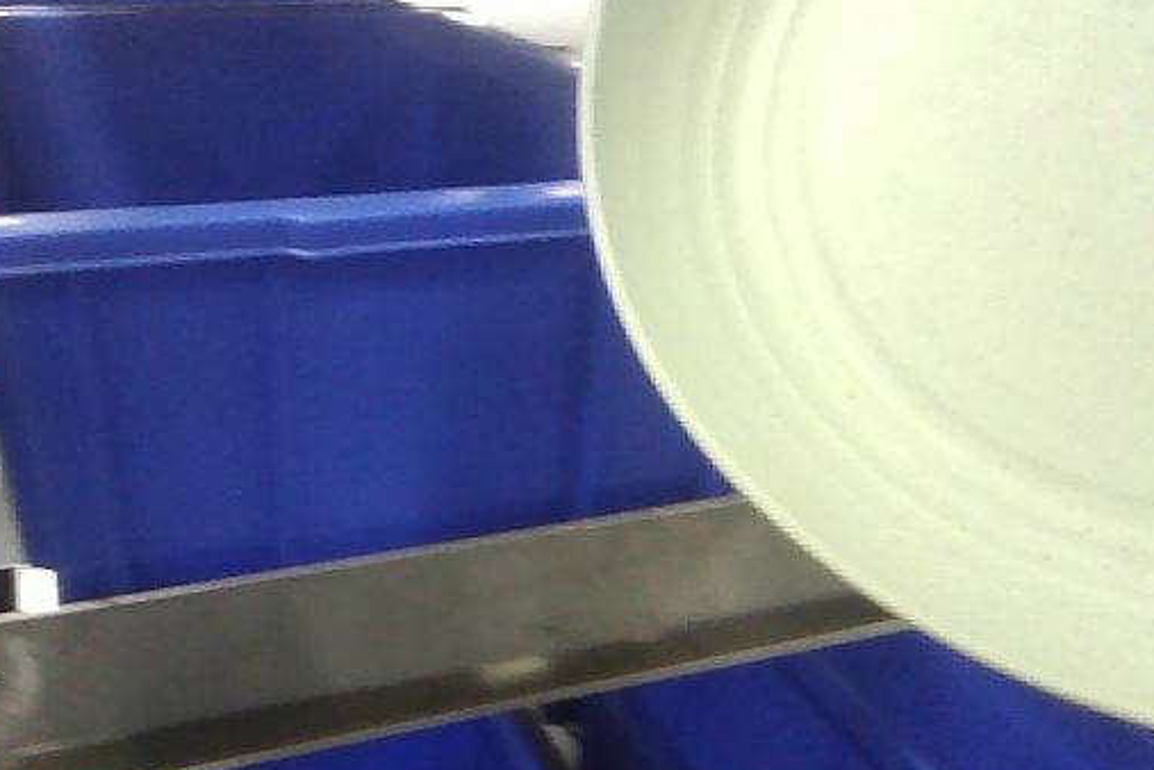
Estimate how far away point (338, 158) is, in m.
0.844
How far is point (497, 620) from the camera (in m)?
0.513
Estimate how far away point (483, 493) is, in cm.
48.9
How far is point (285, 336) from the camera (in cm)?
41.4
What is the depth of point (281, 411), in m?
0.432
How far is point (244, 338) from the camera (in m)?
0.413
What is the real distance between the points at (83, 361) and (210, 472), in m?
0.067
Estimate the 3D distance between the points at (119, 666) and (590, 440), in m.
0.219
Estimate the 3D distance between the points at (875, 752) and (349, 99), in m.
0.593
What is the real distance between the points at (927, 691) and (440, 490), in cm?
76.0
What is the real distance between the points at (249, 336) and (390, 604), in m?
0.134
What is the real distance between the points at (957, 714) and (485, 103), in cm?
68.4
